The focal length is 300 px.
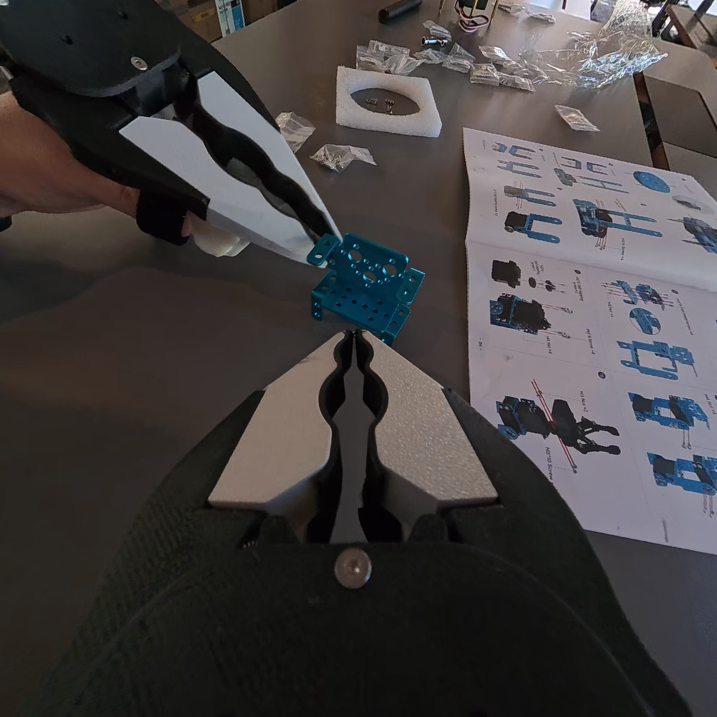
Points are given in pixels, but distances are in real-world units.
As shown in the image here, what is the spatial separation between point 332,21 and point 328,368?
0.66m

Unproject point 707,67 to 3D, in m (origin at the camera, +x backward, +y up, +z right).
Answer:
(-0.595, 0.576, 0.690)

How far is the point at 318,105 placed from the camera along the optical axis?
13.60 inches

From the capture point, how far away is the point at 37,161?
0.14m

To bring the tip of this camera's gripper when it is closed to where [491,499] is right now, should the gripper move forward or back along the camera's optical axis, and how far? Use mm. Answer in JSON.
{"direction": "back", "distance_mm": 89}

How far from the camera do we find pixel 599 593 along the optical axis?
50mm

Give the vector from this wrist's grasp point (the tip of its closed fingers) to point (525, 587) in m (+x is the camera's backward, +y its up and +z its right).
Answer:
(0.105, -0.050, 0.028)

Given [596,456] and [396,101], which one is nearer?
[596,456]

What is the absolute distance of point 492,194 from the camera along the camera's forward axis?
27.9 centimetres

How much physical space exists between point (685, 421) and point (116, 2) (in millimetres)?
383

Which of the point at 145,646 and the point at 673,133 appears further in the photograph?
the point at 673,133

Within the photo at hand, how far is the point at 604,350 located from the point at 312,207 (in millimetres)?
225

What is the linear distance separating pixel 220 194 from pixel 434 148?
0.28 metres

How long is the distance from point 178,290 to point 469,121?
0.40 m

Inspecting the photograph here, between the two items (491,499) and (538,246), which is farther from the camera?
(538,246)

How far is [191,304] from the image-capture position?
199 millimetres

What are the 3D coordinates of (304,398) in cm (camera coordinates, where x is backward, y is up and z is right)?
(-9.2, -1.2, -1.7)

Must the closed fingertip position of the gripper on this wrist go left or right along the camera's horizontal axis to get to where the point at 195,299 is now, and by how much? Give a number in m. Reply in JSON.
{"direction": "left", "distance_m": 0.108}

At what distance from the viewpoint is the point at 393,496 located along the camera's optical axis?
0.07 metres

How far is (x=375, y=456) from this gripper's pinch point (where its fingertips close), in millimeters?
88

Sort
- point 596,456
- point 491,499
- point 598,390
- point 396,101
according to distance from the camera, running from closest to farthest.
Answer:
point 491,499, point 596,456, point 598,390, point 396,101

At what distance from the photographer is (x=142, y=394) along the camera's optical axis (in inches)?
6.57

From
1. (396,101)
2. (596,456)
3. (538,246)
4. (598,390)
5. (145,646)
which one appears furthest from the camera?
(396,101)

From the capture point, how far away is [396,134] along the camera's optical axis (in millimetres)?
335

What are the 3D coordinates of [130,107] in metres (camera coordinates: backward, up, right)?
(-0.130, 0.108, -0.099)

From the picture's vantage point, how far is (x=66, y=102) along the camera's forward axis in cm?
11.7

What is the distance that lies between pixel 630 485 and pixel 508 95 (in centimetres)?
51.2
